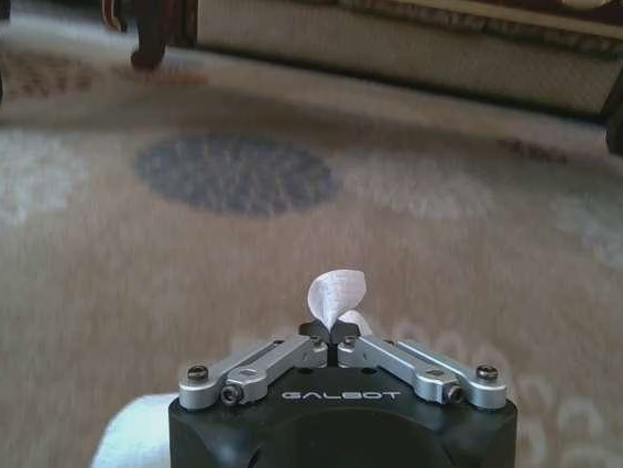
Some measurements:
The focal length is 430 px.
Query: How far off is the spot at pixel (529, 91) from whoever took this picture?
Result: 166.8 centimeters
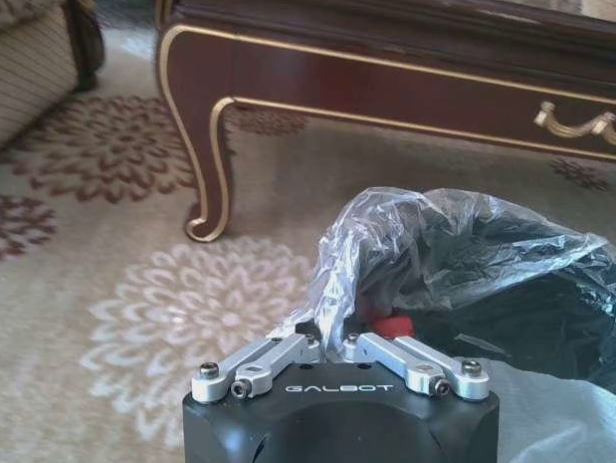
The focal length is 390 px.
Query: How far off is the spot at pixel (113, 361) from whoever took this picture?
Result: 56.9 centimeters
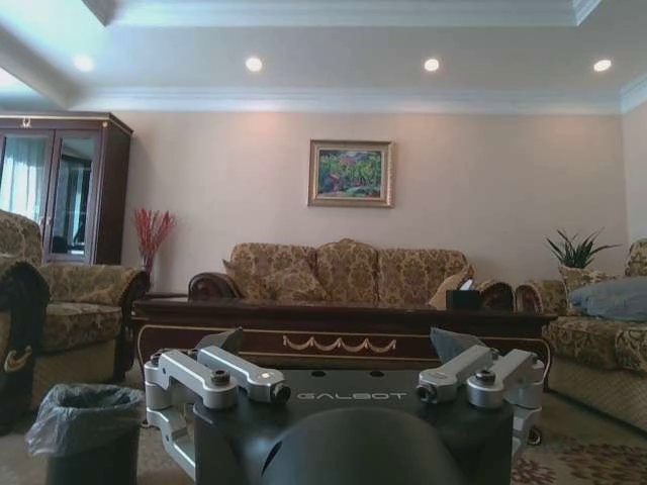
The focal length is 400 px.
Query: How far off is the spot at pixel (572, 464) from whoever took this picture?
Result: 132.8 centimeters
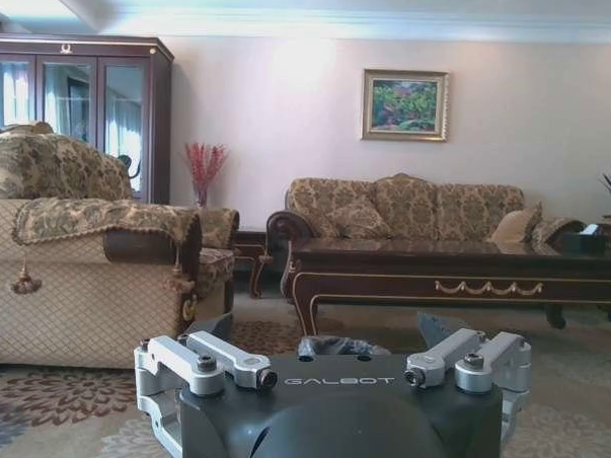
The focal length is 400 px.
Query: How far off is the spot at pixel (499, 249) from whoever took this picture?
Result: 183.8 centimeters
